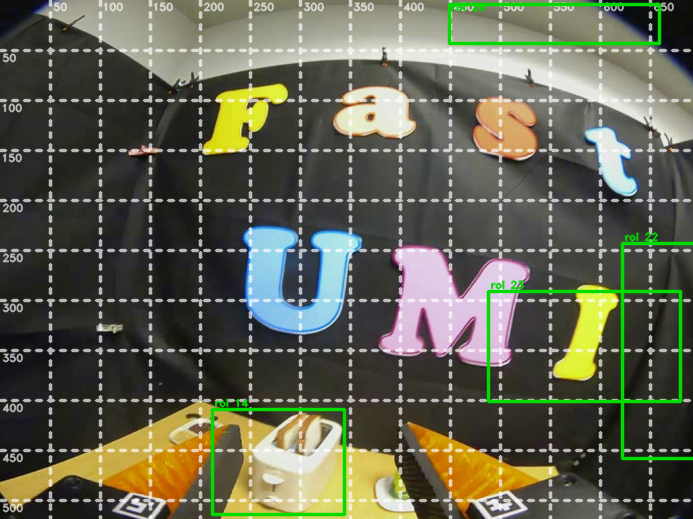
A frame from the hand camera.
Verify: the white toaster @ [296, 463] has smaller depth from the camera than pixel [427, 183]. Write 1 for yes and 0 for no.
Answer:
1
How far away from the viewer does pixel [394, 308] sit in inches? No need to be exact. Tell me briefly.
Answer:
29 inches from the camera.
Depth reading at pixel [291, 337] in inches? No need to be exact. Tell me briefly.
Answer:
Estimated at 31 inches.
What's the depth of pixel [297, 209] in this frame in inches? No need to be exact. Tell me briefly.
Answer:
32 inches, roughly.
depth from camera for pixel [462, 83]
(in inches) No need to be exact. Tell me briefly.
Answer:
29 inches or so.
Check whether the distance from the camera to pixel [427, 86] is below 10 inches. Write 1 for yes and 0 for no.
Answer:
0
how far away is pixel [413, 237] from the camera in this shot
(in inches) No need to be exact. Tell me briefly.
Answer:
Approximately 29 inches.
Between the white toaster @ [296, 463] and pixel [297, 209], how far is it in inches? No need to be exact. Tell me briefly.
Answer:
They're about 26 inches apart.
